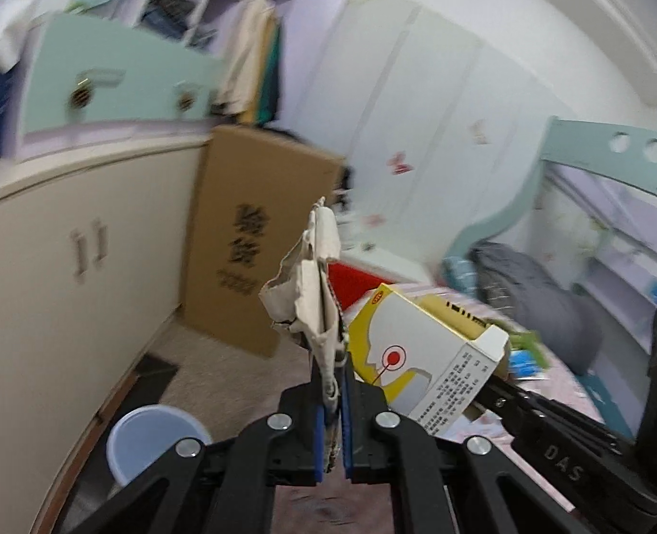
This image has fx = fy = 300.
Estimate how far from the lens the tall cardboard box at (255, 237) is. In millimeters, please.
Depth: 954 millimeters.

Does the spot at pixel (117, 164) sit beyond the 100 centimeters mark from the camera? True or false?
False.

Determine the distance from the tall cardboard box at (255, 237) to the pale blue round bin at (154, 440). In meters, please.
I get 0.699 meters.

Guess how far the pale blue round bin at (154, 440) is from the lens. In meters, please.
Around 0.570 meters.

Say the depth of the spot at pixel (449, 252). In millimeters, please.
1654 millimeters or so.

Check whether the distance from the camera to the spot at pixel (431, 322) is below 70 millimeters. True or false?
False.

